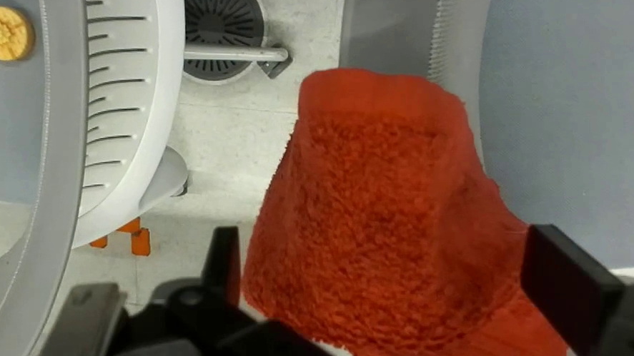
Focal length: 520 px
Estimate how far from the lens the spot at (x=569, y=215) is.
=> 64.8 cm
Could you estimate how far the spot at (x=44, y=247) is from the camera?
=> 32.1 cm
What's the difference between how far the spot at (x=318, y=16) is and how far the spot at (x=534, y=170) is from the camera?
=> 47.4 cm
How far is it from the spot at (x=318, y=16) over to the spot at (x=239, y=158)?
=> 35.2 cm
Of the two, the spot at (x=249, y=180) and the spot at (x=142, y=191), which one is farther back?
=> the spot at (x=249, y=180)
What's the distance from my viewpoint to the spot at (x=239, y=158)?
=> 118.6 cm
